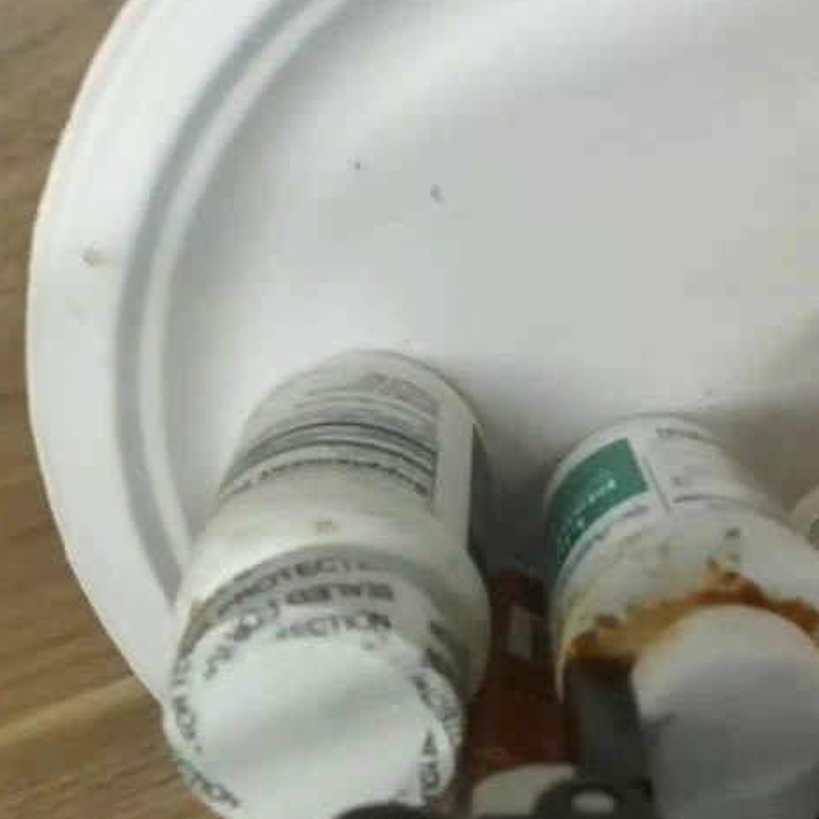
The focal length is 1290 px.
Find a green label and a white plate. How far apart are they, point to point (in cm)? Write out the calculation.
Green label: at (600, 482), depth ≈ 20.1 cm
White plate: at (545, 157), depth ≈ 21.2 cm
Gap in the image plane ≈ 5.5 cm
Depth gap = 21.2 − 20.1 = 1.1 cm
Total distance = √(gap in the image plane² + depth gap²) = √(5.5² + 1.1²) = 5.6 cm
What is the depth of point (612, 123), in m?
0.209
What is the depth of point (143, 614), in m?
0.237
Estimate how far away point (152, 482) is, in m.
0.228
